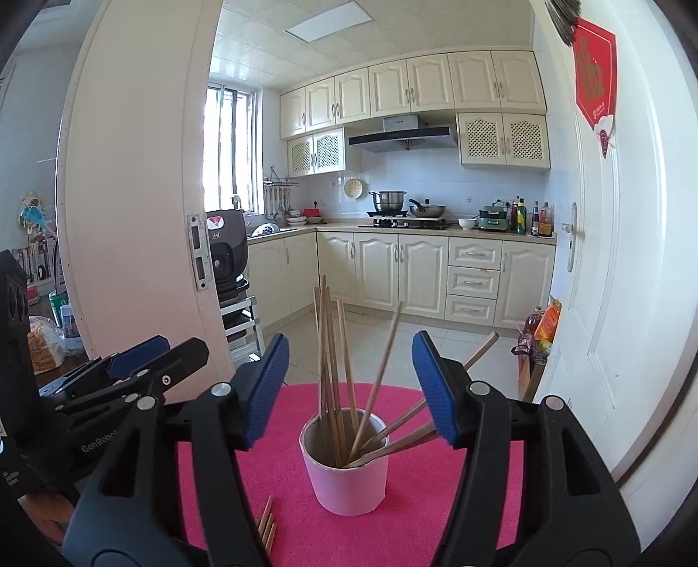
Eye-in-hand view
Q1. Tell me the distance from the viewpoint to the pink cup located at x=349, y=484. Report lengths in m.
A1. 0.17

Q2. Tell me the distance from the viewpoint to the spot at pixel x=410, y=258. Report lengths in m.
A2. 2.06

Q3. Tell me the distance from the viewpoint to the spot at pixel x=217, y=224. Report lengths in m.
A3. 0.82

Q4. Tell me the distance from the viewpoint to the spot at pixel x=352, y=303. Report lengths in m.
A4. 2.47

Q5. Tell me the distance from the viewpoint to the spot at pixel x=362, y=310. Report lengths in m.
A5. 2.42

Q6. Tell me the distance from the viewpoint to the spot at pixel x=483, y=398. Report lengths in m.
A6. 0.07

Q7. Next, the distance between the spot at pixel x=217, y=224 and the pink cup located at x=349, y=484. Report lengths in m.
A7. 0.85

